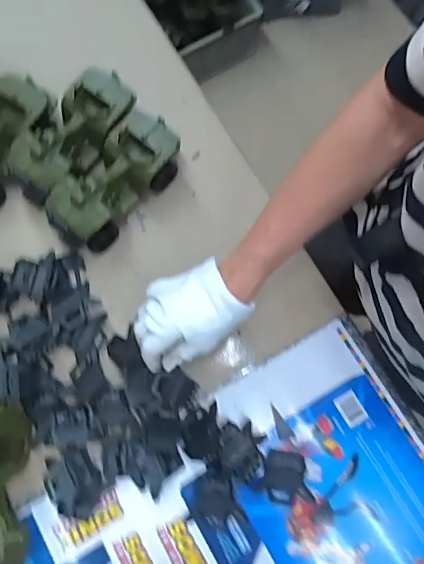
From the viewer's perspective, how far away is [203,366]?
20.76 inches

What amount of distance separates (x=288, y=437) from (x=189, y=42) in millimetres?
1152

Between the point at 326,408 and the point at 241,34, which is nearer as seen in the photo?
the point at 326,408

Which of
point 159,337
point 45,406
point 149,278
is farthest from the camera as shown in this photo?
point 149,278

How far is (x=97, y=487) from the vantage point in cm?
48.9

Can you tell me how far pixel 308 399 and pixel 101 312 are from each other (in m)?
0.273

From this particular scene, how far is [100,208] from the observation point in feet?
1.679

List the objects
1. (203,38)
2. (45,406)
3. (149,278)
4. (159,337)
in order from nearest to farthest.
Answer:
(159,337), (45,406), (149,278), (203,38)

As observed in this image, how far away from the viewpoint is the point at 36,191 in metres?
0.536

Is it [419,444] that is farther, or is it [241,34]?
[241,34]

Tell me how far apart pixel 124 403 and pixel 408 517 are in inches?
13.66

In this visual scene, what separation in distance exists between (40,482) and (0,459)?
0.070 m

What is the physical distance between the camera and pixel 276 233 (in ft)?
1.343

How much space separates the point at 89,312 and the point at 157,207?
16.3 cm

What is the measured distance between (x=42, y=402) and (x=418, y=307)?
0.414 metres

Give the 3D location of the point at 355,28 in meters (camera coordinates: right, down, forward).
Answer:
(0.472, -0.834, 1.433)

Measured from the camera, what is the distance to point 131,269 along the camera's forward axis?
1.871 feet

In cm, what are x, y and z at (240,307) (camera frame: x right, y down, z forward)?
(2.9, 2.6, 44.1)

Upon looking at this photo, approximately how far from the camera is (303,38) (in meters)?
1.428

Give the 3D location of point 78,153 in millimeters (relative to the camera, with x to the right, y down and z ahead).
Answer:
(-176, -168, 572)

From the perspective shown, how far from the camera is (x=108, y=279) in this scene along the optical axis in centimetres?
56.1

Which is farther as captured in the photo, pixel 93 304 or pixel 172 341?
pixel 93 304

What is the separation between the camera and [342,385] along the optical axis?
0.527m
